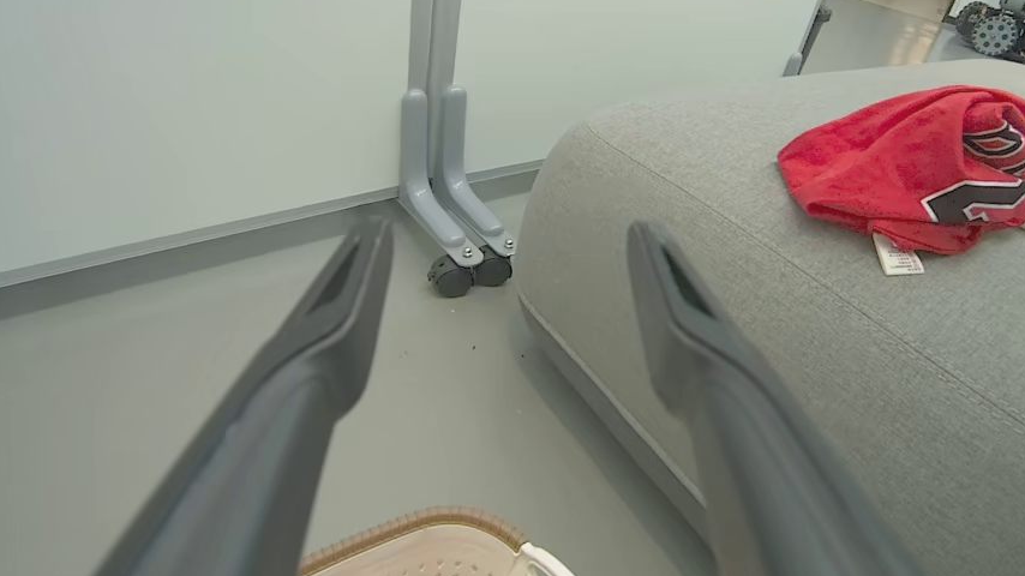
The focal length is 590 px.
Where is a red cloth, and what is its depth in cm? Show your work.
Location: (907, 169)
Edges: (899, 96), (961, 251)
Size in the image = √((961 − 899)² + (251 − 96)²) = 167 px
Real size ≈ 11.8 cm
Distance from the camera = focal length × real size / size in the image = 590 × 11.8 / 167 = 41.7 cm
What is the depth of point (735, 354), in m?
0.077
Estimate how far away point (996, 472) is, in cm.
31.6
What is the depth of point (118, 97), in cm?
63.0
